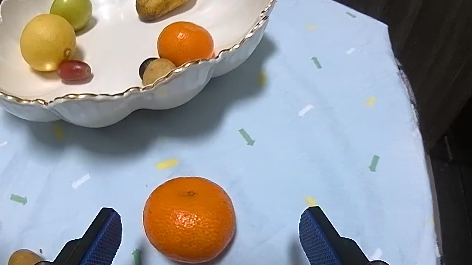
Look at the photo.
A lid slides in horizontally and hides the green fruit at (71, 5) only after hiding the tangerine at (189, 219). From which side of the image does it enter: right or left?
Right.
If I poke the right side of the green fruit at (71, 5), as seen in the image, does it move closer to the tangerine at (189, 219)?
No.
Suppose the tangerine at (189, 219) and the green fruit at (71, 5) were aligned directly in front of the lens, one behind the other. Which would be hidden, the green fruit at (71, 5) or the tangerine at (189, 219)?
The green fruit.
